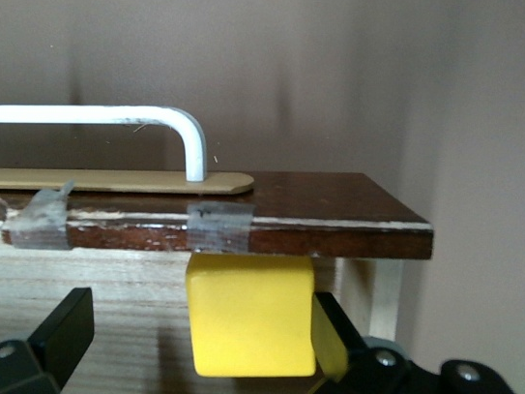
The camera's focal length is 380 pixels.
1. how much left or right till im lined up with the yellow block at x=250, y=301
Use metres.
right 0.018
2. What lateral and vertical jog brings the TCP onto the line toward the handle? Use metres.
left 0.009 and up 0.078
